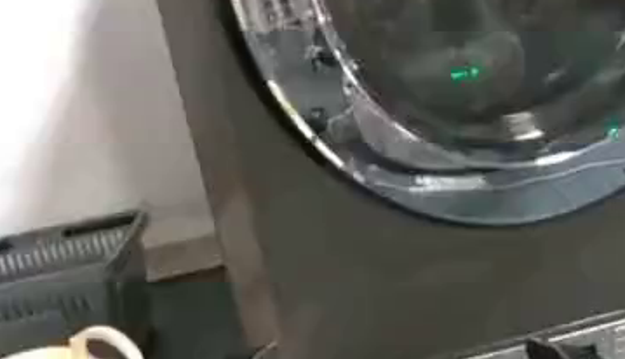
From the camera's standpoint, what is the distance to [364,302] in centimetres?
59.5

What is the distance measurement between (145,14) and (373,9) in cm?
90.3

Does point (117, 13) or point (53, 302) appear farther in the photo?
point (117, 13)

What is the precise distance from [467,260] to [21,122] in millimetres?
1056

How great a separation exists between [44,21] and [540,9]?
3.486 feet

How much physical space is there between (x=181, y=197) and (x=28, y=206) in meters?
0.316

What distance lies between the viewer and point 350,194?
0.567 meters

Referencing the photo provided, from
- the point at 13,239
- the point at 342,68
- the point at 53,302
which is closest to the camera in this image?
the point at 342,68

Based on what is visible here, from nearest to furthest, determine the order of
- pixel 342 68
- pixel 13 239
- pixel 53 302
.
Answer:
1. pixel 342 68
2. pixel 53 302
3. pixel 13 239

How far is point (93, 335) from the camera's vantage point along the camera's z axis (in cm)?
60.8

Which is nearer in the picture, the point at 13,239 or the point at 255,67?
the point at 255,67

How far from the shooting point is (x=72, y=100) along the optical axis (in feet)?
4.264

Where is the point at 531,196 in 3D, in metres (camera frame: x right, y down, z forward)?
(0.215, 0.016, 0.542)

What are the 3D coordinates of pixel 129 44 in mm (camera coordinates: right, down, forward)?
(-382, -284, 1302)

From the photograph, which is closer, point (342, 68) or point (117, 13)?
point (342, 68)

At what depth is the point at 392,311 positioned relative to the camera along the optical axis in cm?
60.0

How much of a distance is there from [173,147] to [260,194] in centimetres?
83.7

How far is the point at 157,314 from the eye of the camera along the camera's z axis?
3.773 ft

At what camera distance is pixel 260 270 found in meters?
0.584

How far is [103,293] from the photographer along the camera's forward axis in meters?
0.867

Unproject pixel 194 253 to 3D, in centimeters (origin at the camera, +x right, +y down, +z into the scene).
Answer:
(-26.4, 17.1, 134.2)

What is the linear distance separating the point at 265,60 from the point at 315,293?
0.782 feet

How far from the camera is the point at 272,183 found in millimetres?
559
